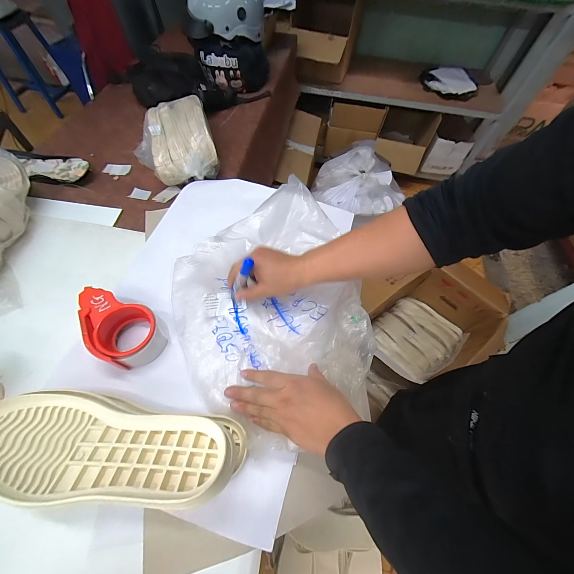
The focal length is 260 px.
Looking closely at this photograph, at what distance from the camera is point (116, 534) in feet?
1.035

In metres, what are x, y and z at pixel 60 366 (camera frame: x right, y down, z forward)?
(-0.351, 0.123, 0.398)

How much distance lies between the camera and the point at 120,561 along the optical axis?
0.983ft

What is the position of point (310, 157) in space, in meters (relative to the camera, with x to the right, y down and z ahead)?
(0.112, -0.622, 1.231)

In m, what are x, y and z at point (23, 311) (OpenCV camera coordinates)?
(-0.439, 0.042, 0.429)

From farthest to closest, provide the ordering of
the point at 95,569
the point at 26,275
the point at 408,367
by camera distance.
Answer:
the point at 408,367
the point at 26,275
the point at 95,569

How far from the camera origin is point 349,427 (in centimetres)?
28.4

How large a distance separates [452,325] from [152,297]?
3.943ft

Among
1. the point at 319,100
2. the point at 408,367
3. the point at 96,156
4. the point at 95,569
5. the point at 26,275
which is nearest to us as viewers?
the point at 95,569

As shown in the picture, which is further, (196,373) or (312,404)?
(196,373)

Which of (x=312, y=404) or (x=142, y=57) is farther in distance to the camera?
(x=142, y=57)

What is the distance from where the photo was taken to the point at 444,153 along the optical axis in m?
1.538

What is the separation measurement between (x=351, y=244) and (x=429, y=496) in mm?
272

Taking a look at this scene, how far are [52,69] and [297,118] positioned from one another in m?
1.669

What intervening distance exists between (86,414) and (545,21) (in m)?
2.543

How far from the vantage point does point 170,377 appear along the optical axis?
39.8cm

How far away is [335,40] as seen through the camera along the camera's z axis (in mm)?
1222

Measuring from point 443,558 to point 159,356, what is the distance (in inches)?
15.48

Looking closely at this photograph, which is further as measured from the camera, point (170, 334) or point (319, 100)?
point (319, 100)

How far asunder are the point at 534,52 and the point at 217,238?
2.014 metres

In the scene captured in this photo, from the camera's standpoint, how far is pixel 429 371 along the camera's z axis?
3.438 feet

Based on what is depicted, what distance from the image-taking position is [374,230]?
339mm

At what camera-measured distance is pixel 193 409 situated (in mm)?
379
